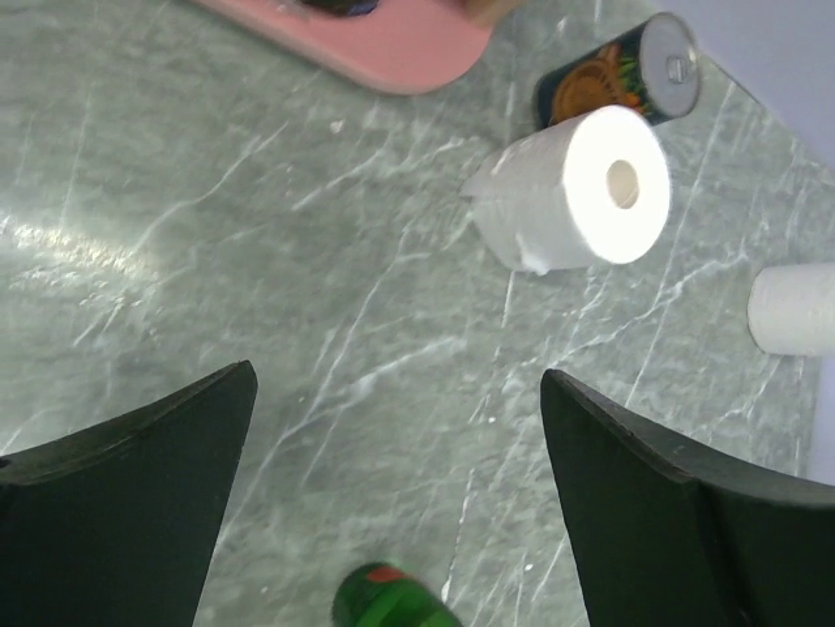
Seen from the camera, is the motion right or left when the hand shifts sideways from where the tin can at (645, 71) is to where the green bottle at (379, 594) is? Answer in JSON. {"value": "left"}
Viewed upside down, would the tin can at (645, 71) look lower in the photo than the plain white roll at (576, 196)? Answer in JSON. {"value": "yes"}
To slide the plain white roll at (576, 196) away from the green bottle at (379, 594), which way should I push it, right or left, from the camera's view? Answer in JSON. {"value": "right"}
